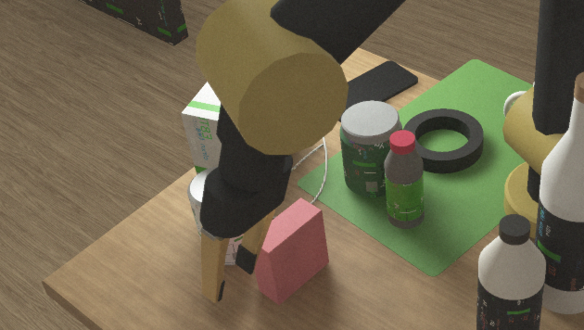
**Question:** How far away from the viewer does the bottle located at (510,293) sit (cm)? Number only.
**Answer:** 86.4

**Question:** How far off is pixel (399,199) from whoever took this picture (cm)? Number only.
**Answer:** 107.5

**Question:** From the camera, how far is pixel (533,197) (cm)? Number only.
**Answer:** 106.7

